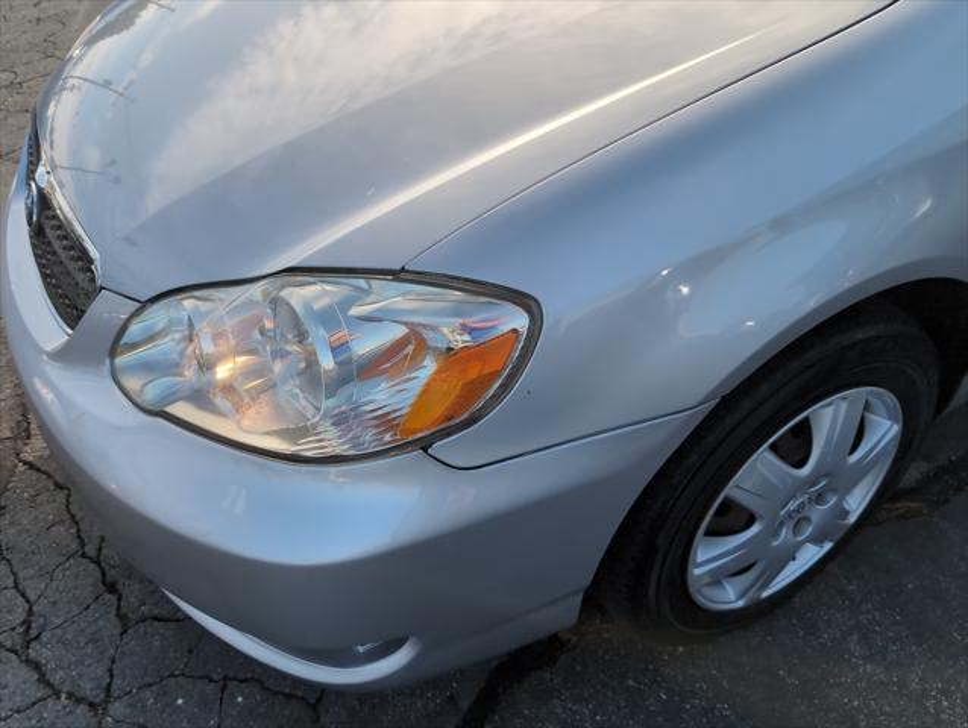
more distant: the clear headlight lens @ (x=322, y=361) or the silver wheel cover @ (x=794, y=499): the silver wheel cover
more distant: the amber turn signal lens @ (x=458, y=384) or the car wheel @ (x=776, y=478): the car wheel
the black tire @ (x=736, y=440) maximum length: 0.5 m
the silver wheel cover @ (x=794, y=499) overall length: 0.4 m
